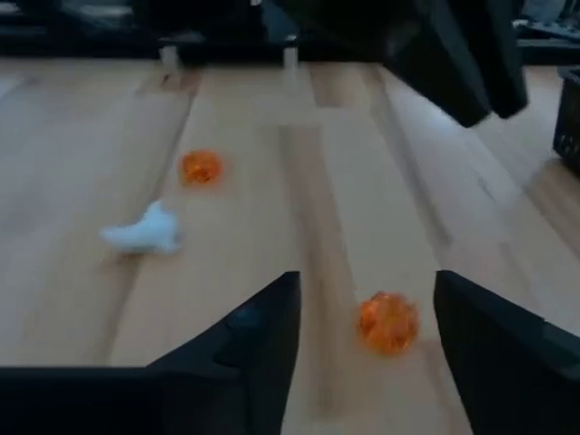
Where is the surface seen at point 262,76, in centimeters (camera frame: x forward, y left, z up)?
(34.9, 2.3, 12.3)

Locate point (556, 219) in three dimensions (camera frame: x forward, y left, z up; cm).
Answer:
(20.3, -14.7, -0.1)

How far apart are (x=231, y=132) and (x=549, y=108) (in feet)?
0.86

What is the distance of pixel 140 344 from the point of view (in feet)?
0.49

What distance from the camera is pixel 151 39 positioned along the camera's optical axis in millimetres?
359

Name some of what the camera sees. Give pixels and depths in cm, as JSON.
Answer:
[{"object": "orange trinket", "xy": [387, 322], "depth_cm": 14.7}]

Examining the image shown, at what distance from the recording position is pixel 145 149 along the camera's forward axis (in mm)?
255

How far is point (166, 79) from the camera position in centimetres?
34.0

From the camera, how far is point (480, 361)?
0.247ft

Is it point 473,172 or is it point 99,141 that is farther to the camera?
point 99,141

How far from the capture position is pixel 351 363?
142mm

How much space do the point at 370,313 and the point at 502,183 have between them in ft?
0.45

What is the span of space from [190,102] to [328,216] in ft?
0.54

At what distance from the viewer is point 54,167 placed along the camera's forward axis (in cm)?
23.9

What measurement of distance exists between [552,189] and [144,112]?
0.911 feet

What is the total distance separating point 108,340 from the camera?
0.498 ft

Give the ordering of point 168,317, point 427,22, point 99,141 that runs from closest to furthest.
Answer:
point 427,22 < point 168,317 < point 99,141

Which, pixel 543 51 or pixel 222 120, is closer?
pixel 222 120
